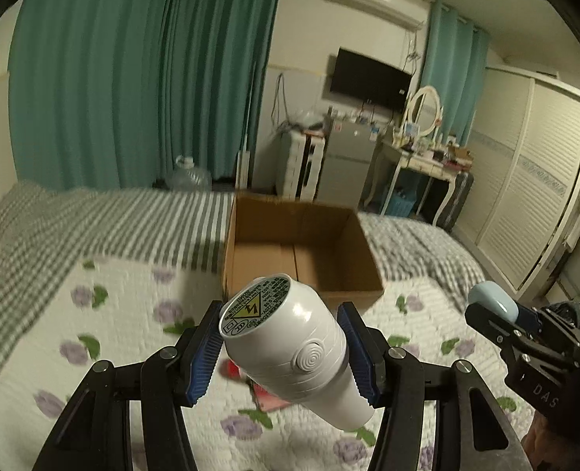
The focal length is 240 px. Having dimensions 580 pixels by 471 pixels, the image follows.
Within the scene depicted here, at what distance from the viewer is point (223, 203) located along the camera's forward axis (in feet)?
1.809

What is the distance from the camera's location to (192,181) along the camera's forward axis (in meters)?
1.492

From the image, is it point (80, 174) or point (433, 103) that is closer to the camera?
point (80, 174)

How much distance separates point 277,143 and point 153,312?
199.0 cm

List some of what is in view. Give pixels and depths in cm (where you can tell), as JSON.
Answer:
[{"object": "red-capped bottle", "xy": [232, 368]}, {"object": "bed stand teal curtains", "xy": [133, 85], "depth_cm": 116.1}, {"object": "blue case", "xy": [492, 304]}]

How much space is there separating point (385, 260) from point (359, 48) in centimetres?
203.5

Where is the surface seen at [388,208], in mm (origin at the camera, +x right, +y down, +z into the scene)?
(889, -247, 2049)

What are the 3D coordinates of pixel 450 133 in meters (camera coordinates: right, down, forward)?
(1.708, -1.091, 1.987)

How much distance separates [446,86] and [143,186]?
2930mm

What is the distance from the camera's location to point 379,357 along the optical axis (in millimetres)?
68

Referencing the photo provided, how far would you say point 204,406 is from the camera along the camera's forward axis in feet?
0.746

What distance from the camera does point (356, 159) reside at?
5.934ft

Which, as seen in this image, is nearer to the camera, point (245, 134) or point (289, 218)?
point (289, 218)

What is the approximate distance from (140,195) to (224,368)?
0.465 metres

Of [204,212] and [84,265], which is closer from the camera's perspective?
[84,265]

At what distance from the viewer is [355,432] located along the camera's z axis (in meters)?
0.216

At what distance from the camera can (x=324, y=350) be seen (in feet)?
0.251

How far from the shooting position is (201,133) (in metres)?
1.940
